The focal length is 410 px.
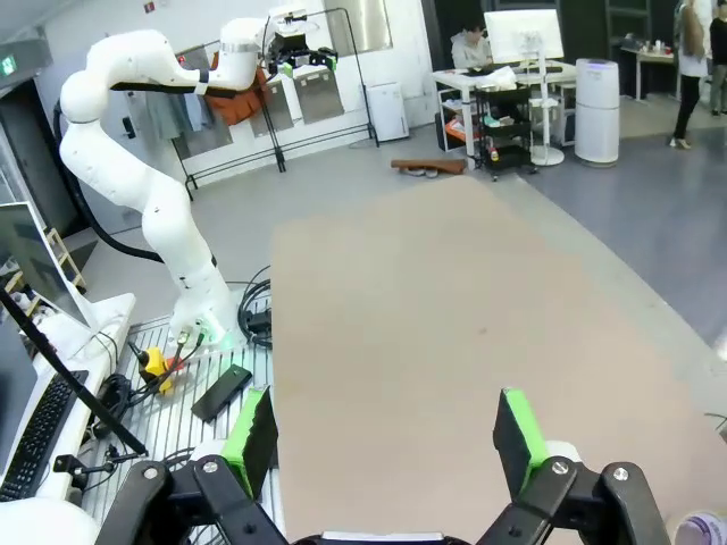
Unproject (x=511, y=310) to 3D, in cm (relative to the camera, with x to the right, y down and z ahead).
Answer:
(25.5, 4.7, 68.5)

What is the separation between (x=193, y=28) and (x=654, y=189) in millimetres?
4319

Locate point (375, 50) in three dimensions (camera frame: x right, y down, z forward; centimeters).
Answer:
(11.2, -236.5, 373.9)

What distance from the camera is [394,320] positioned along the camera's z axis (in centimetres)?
72.7

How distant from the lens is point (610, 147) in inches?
110.88

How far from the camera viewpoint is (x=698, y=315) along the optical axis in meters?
1.581

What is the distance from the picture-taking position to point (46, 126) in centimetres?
351.4

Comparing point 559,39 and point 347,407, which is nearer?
point 347,407

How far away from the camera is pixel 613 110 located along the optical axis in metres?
2.629

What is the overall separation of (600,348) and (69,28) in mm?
4944

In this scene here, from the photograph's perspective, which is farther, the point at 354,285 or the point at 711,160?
the point at 711,160

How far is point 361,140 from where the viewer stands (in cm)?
429.3

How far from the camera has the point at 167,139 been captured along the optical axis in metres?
3.758

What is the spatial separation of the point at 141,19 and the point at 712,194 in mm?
5331

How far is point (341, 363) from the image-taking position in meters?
0.671

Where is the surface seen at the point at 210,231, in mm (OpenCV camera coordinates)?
(-1273, -434, 3248)

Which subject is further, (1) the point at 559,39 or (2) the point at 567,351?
(1) the point at 559,39

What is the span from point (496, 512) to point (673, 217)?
275.0 centimetres

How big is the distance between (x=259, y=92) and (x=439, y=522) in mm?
4177

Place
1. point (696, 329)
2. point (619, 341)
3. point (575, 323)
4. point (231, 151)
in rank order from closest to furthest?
1. point (619, 341)
2. point (575, 323)
3. point (696, 329)
4. point (231, 151)

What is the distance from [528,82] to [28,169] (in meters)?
5.102

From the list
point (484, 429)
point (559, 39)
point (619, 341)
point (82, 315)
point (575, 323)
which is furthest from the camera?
point (559, 39)

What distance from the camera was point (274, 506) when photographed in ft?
2.048
